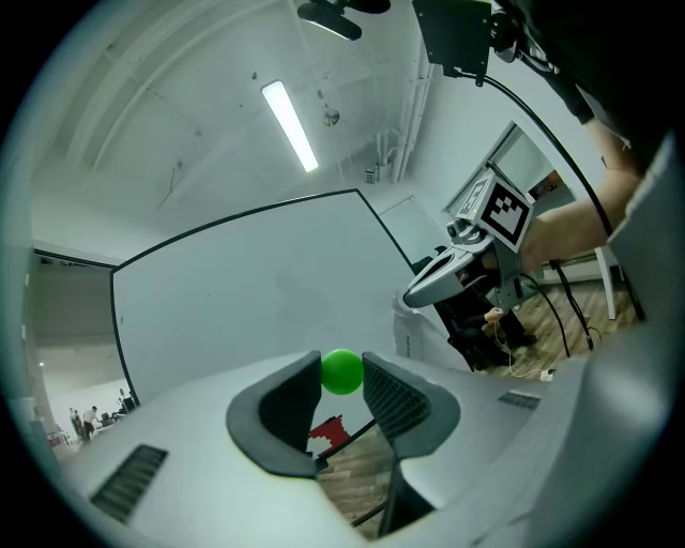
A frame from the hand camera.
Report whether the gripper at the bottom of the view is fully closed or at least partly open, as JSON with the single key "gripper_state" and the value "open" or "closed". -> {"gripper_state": "open"}
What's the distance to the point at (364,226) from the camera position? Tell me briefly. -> Roughly 70.1 cm from the viewpoint.
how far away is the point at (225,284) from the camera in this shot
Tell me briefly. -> 43.4 cm, roughly.
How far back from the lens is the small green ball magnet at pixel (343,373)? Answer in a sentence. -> That's 11.3 cm.
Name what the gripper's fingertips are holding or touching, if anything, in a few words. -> a small green ball
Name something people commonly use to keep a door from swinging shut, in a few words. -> a doorstop
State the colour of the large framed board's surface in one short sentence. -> The board's surface is white.
